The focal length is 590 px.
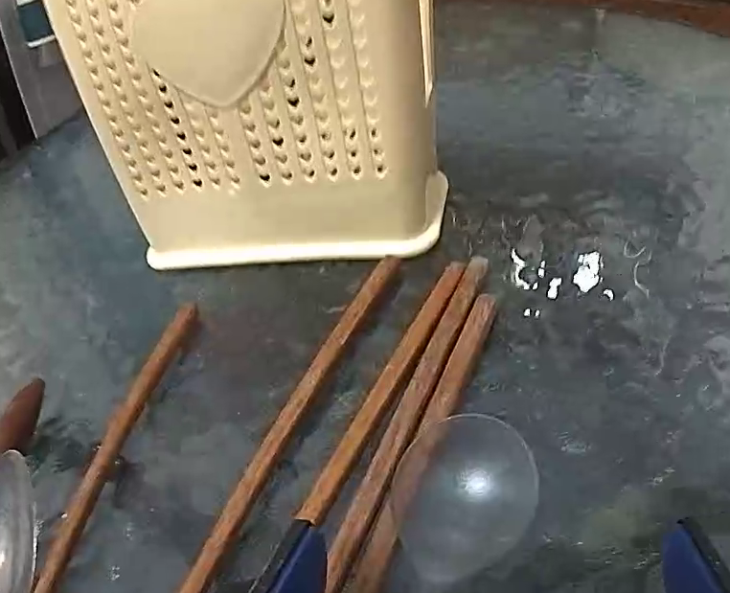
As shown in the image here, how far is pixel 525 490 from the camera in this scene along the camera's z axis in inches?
5.74

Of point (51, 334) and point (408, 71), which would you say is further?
point (51, 334)

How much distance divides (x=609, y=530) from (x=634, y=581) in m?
0.02

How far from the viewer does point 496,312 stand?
19.9 cm

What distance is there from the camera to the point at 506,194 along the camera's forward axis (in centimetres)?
25.6

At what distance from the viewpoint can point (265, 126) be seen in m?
0.20

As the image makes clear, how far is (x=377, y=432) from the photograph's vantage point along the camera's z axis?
0.552ft

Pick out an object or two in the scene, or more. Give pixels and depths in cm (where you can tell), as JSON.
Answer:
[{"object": "clear plastic ladle", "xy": [465, 491]}, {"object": "cream perforated utensil holder", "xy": [263, 89], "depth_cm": 19.3}]

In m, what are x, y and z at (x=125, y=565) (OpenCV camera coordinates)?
(-0.075, 0.075, 0.151)

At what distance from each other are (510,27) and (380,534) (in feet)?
1.50

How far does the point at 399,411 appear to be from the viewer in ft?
0.55

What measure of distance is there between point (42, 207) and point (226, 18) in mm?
256

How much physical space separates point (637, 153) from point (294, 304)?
18.5 centimetres

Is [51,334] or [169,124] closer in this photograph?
[169,124]

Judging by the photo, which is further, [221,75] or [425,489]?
[221,75]

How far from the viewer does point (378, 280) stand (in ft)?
0.70

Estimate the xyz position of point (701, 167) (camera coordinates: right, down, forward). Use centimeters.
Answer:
(16.3, -7.0, 25.5)

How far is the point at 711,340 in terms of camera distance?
171mm
